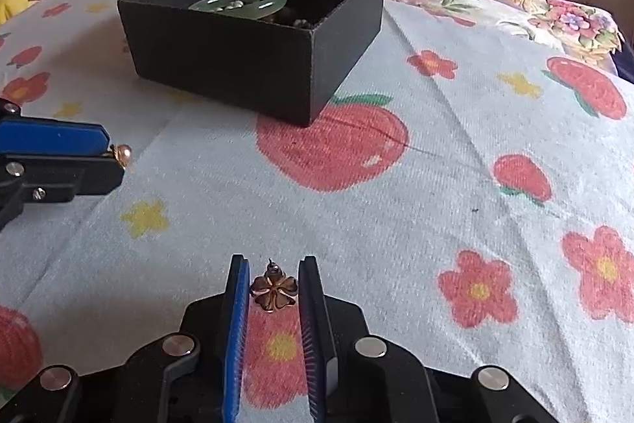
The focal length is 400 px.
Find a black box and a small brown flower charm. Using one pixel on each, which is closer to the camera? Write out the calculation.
Black box: pixel (277, 71), depth ≈ 19.0 cm
Small brown flower charm: pixel (273, 290), depth ≈ 12.5 cm
Compare the depths: 12.5 < 19.0
Answer: small brown flower charm
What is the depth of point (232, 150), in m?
0.199
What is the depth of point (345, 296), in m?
0.143
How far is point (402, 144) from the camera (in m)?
0.198
